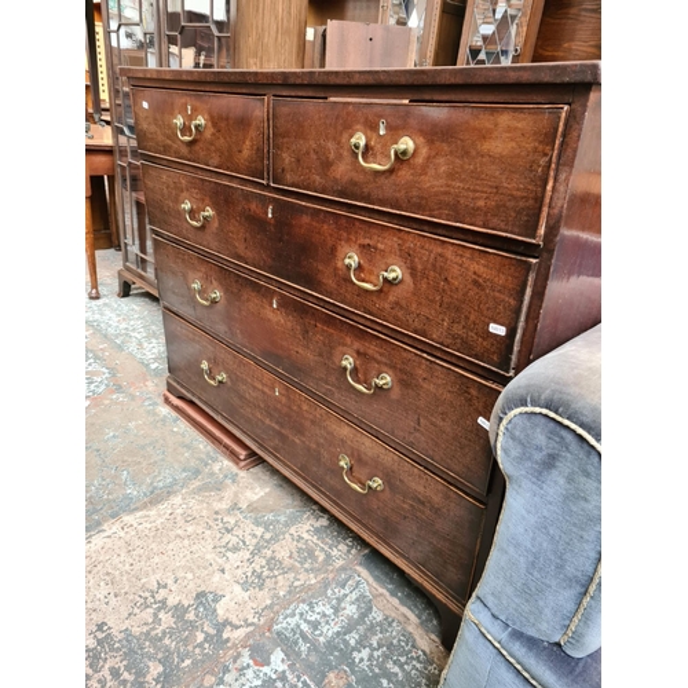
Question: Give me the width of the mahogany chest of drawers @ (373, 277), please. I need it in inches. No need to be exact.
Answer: Roughly 42 inches.

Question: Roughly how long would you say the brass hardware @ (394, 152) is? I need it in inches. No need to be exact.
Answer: around 4 inches

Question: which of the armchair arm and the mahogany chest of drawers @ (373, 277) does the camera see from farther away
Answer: The mahogany chest of drawers is further away.

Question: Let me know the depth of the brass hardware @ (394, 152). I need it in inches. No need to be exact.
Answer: The brass hardware @ (394, 152) sits about 44 inches away.

